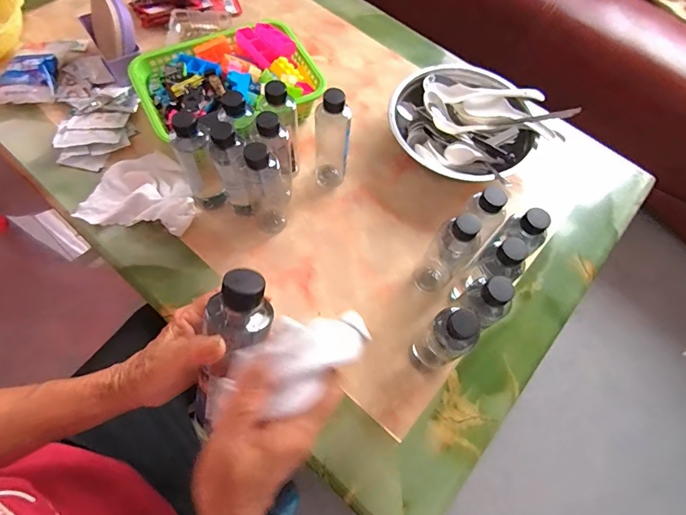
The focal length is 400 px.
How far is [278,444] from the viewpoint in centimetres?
24.6

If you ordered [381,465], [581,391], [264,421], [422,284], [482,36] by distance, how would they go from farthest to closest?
[482,36]
[581,391]
[422,284]
[381,465]
[264,421]

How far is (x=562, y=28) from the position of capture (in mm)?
1082

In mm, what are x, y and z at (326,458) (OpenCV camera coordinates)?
(-21, 259, 513)

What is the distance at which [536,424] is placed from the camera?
3.509ft

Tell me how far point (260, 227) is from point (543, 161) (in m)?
0.53

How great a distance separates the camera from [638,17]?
1.04 meters

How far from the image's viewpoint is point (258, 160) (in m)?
0.51

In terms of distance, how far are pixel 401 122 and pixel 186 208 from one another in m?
0.41

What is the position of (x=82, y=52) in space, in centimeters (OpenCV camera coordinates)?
(-51.9, -40.8, 79.2)

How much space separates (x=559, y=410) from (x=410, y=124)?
878mm

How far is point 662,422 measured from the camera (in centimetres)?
97.7

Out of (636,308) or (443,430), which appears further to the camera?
(636,308)

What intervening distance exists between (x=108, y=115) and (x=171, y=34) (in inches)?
9.02

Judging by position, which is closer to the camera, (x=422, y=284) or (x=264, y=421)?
(x=264, y=421)

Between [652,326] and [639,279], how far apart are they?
153 mm

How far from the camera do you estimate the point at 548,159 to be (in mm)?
738

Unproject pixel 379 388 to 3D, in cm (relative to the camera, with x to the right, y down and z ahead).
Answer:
(5.1, 18.4, 55.9)

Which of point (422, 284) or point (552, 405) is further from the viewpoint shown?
point (552, 405)

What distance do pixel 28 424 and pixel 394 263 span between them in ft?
1.56

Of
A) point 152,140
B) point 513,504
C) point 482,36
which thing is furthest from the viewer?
point 482,36

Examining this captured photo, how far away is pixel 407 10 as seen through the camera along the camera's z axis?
1.29 metres

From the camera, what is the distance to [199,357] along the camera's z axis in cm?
29.5
